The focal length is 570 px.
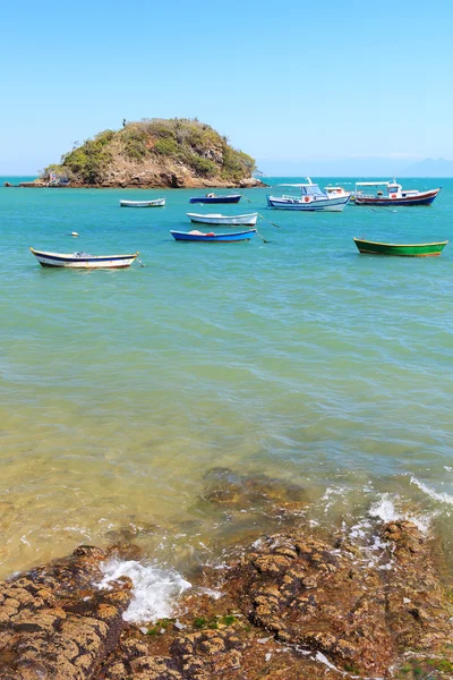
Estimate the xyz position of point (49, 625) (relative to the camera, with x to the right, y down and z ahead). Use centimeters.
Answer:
(-172, 277, 554)

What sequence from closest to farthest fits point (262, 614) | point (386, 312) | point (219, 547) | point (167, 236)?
point (262, 614)
point (219, 547)
point (386, 312)
point (167, 236)

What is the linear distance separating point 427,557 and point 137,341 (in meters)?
11.1

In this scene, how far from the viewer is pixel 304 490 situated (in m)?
8.83

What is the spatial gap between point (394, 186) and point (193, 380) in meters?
71.3

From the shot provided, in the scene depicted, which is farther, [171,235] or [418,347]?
[171,235]

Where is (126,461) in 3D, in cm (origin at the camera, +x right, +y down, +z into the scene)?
(-169, 206, 964)

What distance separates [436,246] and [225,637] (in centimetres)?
3164

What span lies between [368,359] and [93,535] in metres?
9.60

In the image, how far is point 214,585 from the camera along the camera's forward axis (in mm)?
6574

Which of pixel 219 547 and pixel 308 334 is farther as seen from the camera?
pixel 308 334

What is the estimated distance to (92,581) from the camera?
21.3 ft

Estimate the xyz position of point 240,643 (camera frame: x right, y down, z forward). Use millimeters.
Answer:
(140, 2985, 5621)

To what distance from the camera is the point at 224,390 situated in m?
12.9

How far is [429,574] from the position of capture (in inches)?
269

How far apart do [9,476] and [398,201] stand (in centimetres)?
7488

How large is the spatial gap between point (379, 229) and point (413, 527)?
154 ft

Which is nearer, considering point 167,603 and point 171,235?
point 167,603

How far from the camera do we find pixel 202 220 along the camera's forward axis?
1898 inches

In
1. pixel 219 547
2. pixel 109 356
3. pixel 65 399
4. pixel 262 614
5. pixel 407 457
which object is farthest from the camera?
pixel 109 356

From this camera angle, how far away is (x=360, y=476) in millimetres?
9273

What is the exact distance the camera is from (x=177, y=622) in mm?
5930

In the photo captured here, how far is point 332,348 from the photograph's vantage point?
1617cm
